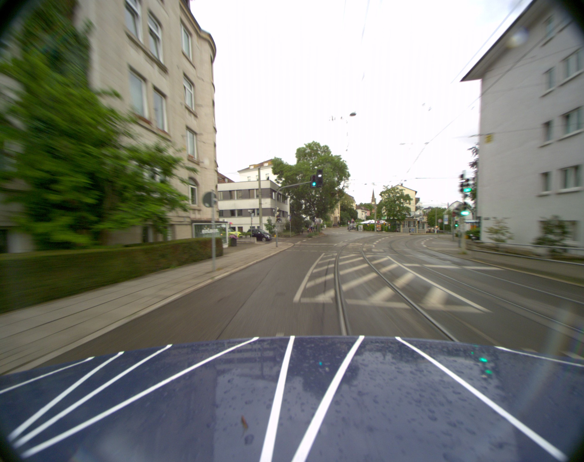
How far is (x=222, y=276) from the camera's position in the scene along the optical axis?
725cm

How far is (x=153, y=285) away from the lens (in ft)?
20.0

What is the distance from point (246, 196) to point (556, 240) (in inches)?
1353

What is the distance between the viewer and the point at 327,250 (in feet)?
49.2

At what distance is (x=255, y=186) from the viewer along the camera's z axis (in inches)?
1409

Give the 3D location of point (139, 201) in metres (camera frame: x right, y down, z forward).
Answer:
(-5.52, -1.14, 7.36)

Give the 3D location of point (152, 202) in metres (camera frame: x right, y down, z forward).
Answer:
(-5.41, -1.19, 7.87)

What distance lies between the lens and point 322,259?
1072 centimetres

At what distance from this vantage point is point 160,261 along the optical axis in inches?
299

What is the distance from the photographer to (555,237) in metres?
11.1

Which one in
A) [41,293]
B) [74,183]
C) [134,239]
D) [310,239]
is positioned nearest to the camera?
[41,293]

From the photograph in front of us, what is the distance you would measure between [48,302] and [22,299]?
1.41 ft

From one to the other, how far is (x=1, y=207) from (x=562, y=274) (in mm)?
16545

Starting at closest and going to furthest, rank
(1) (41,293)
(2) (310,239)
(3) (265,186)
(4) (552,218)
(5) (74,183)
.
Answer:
(1) (41,293) → (5) (74,183) → (4) (552,218) → (2) (310,239) → (3) (265,186)

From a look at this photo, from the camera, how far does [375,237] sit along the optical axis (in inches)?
1138

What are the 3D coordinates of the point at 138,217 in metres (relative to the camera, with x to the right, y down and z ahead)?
(-5.18, -0.52, 6.84)

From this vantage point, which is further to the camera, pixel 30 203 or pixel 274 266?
pixel 274 266

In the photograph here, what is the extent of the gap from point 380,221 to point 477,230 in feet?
78.1

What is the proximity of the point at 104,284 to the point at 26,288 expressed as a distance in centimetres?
152

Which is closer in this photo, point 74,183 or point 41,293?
point 41,293

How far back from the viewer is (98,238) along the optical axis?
23.4 feet

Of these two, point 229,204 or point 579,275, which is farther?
point 229,204

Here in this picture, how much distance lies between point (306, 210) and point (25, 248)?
3329 centimetres
